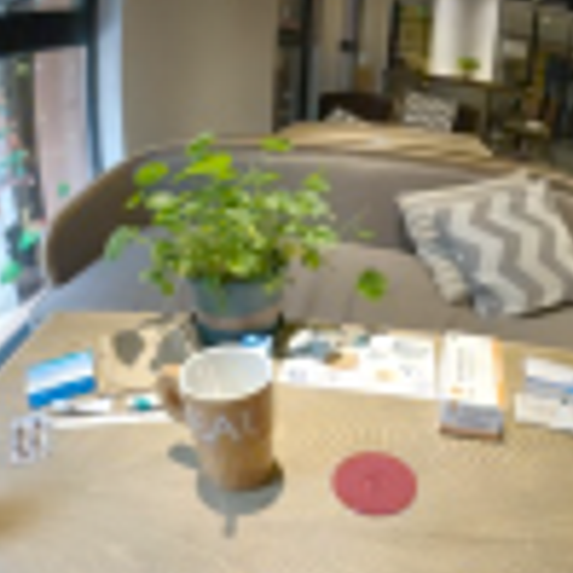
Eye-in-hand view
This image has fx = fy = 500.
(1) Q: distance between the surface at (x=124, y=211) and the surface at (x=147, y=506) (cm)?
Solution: About 141.2 cm.
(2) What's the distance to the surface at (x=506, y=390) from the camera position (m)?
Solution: It's about 0.632 m away.
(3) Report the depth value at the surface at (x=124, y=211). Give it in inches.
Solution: It's 67.8 in away.
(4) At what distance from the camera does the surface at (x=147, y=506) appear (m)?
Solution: Roughly 0.472 m from the viewpoint.
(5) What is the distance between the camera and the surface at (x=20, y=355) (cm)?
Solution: Close to 75.9 cm.
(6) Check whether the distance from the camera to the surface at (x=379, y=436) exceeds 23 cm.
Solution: Yes
